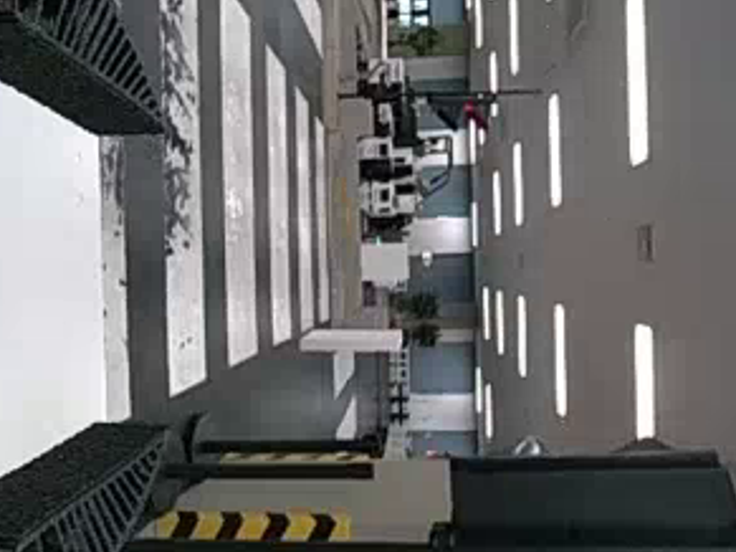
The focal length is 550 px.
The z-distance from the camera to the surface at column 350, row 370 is 810.0 cm.
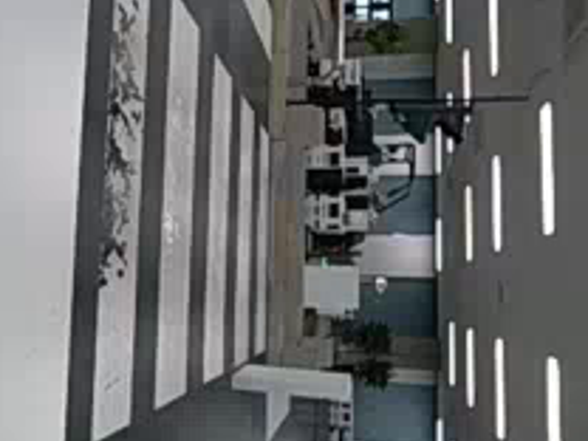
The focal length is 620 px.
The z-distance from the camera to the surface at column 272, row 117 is 653.9 cm.
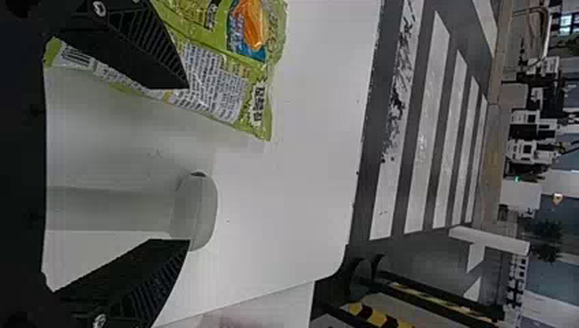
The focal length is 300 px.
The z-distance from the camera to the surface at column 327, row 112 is 47.8 cm.
